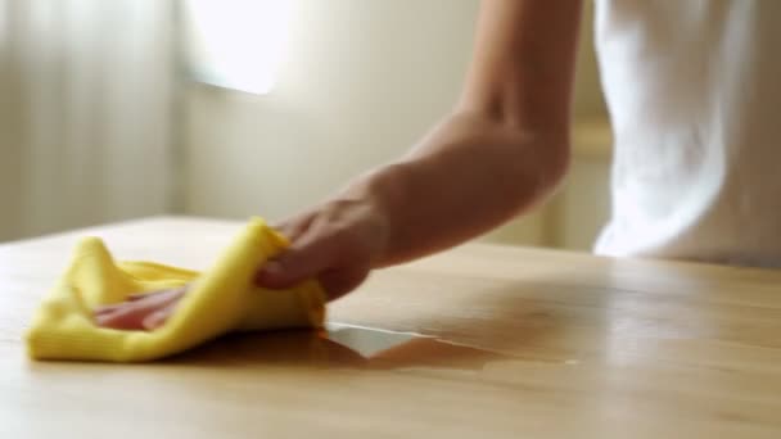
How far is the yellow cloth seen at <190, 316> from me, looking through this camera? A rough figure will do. Roughly 98 cm from the viewpoint.
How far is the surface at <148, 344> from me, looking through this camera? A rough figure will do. Roughly 96 cm from the viewpoint.
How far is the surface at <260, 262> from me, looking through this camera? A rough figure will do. Roughly 102 cm from the viewpoint.
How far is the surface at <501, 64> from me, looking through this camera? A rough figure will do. Roughly 136 cm from the viewpoint.
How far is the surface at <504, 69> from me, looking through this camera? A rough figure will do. Roughly 136 cm from the viewpoint.
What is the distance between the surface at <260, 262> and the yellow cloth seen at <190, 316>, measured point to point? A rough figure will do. ~7 cm
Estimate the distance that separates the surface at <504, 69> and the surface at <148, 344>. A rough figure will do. ~51 cm
